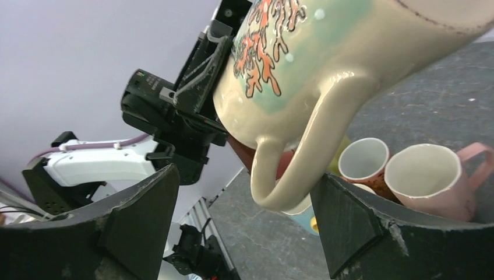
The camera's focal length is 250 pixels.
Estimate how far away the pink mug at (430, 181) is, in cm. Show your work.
Physical span ~ 12.1 cm
Endpoints: (385, 181), (483, 181)
Span in the image = 483 - 385 = 98 px
Depth = focal length * physical span / span in the image = 250 * 12.1 / 98 = 30.9 cm
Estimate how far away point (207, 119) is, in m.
0.217
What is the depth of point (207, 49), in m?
0.229
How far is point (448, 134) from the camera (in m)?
0.436
